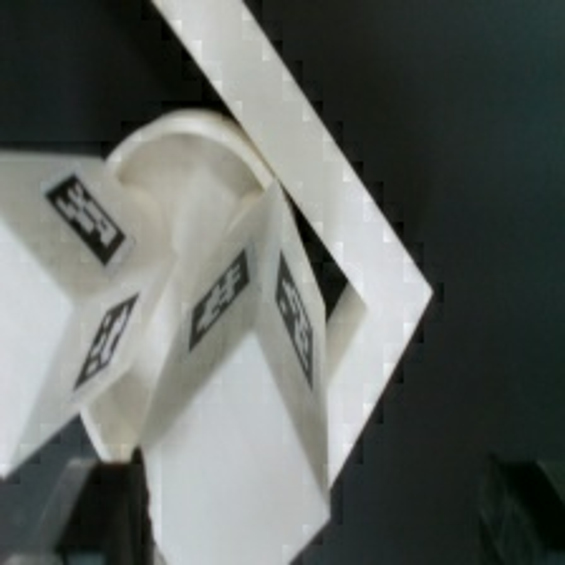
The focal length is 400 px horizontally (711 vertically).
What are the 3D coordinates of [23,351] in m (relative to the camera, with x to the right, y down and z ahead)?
(-0.067, 0.011, 0.101)

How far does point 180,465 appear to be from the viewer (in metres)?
0.093

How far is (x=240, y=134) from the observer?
15.9 centimetres

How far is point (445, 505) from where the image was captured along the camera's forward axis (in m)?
0.225

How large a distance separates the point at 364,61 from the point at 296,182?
0.053 m

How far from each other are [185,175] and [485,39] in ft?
0.464

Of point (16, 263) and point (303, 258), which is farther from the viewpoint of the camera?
point (303, 258)

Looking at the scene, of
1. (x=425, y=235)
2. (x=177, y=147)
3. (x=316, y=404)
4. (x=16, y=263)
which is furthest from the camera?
(x=425, y=235)

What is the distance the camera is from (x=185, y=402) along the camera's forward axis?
93 mm

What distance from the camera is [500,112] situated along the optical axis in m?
0.190

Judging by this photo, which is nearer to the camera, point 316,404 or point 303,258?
point 316,404

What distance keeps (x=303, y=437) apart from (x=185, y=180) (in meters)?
0.105

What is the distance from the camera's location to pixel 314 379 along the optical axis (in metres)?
0.122

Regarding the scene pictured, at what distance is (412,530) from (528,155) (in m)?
0.127

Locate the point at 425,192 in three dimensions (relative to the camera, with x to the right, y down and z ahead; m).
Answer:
(0.067, -0.023, 0.194)

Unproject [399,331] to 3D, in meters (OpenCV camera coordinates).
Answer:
(0.049, 0.013, 0.172)

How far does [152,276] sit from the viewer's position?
0.481ft

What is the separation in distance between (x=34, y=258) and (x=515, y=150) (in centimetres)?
20.0

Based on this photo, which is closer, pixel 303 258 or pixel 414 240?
pixel 303 258

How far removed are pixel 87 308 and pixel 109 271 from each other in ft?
0.046

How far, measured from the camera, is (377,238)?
6.46 inches

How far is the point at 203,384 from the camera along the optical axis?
0.302 feet

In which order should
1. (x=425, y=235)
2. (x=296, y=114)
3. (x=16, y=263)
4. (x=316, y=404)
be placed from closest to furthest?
(x=16, y=263) → (x=316, y=404) → (x=296, y=114) → (x=425, y=235)
